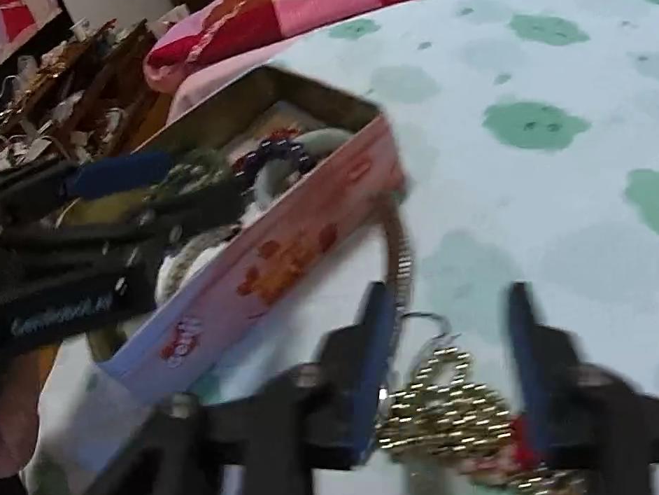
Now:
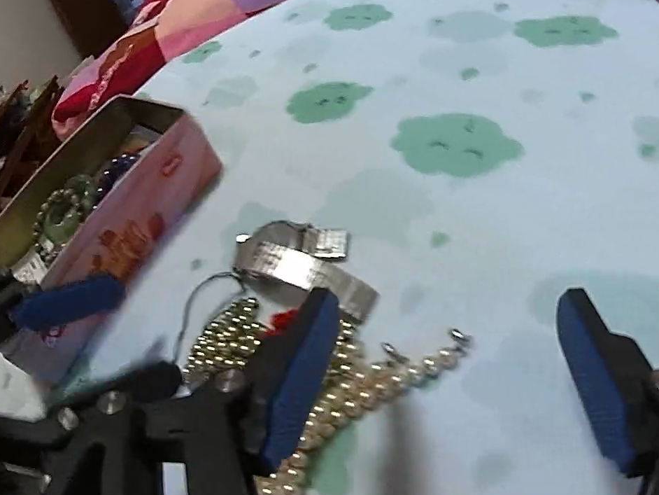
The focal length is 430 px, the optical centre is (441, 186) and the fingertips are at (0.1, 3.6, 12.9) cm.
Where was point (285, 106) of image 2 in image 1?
[481, 119]
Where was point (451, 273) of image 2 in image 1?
out of view
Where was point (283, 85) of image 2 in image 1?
[472, 93]
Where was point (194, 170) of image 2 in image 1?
[380, 179]
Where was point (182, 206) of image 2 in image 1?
[360, 218]
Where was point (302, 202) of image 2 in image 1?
[525, 244]
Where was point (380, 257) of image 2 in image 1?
[628, 325]
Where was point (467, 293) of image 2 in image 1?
out of view
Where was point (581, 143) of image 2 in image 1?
out of view
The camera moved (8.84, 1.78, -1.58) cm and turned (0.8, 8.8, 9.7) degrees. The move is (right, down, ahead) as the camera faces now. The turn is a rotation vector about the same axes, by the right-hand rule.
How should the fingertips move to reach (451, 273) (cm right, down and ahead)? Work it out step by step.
Same point in image 1: out of view, so can't triangulate
Estimated depth ≈ 17.2 cm
Right of the camera = (x - centre x) · depth / focal length = (451 - 441) · 17.2 / 430 = 0.4 cm
Down from the camera = (y - centre y) · depth / focal length = (273 - 186) · 17.2 / 430 = 3.5 cm
From the fingertips = (right, down, depth) - fingertips = (0.4, 3.5, 17.2) - (0.1, 3.6, 12.9) = (0.3, -0.1, 4.3) cm
Between the fingers? no
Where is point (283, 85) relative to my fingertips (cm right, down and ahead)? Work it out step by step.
Same point in image 1: (472, 93)
Lens distortion: too large to triangulate
Estimated depth ≈ 31.0 cm
Right of the camera ≈ -12.2 cm
Down from the camera ≈ -7.8 cm
From the fingertips = (right, down, depth) - fingertips = (-12.2, -7.8, 31.0) - (0.1, 3.6, 12.9) = (-12.3, -11.4, 18.1) cm
Between the fingers? no
